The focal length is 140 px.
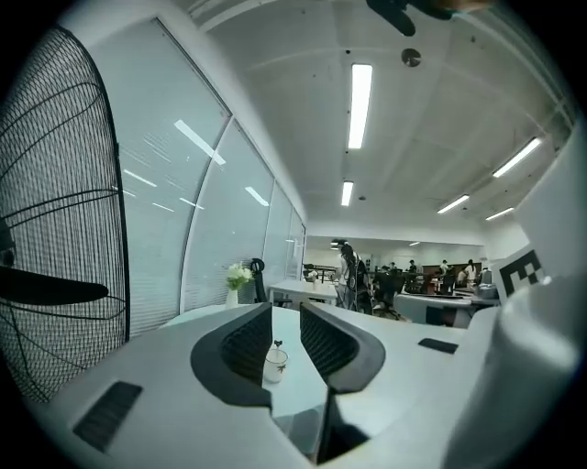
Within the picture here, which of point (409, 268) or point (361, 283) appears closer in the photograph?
point (361, 283)

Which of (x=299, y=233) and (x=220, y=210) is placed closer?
(x=220, y=210)

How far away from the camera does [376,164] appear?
2953mm

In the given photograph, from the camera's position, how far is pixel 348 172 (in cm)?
344.1

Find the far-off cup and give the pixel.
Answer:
(273,365)

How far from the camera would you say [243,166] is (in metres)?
1.266

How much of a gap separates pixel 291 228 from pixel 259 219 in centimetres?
141.3

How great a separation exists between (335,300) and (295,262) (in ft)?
6.306

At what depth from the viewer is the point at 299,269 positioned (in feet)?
13.149

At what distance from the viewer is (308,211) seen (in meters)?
4.995

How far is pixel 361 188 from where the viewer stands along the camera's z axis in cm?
402.3

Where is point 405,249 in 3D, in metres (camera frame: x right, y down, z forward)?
(4.664, 0.579, 4.655)

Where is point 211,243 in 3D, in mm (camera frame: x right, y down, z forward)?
(-597, 59, 958)

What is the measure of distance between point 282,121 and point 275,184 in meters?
1.261

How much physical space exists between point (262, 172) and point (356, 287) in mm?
1942

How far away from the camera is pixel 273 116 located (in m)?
1.768

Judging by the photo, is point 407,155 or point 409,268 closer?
point 407,155

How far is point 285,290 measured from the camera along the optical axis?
74.27 inches
